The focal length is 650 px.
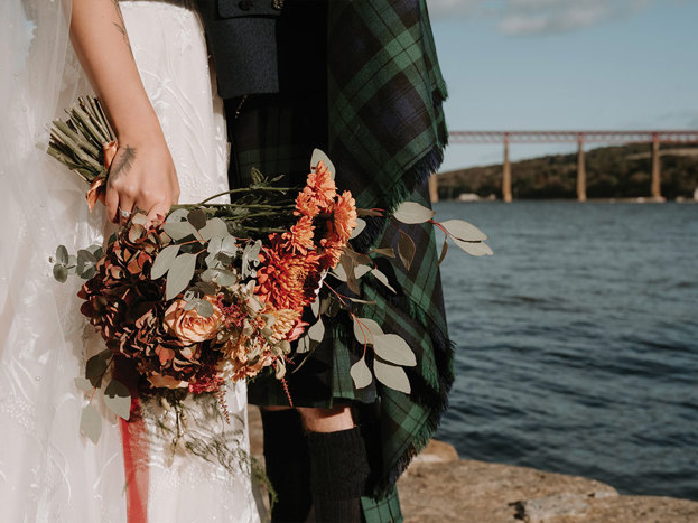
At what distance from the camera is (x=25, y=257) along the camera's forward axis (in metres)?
0.92

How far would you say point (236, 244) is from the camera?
35.9 inches

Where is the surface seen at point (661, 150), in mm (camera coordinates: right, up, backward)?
(27020, 9589, -56512)

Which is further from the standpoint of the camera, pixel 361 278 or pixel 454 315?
pixel 454 315

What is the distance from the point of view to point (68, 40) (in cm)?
100

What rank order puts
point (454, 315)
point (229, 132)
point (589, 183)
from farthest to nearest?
point (589, 183), point (454, 315), point (229, 132)

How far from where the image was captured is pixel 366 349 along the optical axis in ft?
3.76

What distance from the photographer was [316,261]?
887 mm

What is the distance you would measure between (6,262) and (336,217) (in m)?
0.46

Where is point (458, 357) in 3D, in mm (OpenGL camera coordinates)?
(1228, -1078, -7282)

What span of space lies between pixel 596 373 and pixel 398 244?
20.8 feet

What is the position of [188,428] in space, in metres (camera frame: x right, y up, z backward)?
(-0.25, -0.26, -1.02)

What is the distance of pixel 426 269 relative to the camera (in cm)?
118

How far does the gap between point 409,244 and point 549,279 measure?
46.0ft

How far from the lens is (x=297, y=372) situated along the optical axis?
1.17 m

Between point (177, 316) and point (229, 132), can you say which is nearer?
point (177, 316)

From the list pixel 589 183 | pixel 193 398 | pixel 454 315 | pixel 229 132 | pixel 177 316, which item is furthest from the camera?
pixel 589 183

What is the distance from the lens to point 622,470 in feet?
14.7

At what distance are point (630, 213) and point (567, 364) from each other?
138 feet

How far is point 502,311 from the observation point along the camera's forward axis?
10.4m

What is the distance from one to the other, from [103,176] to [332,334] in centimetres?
46

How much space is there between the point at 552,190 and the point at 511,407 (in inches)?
2273

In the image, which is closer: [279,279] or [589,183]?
[279,279]
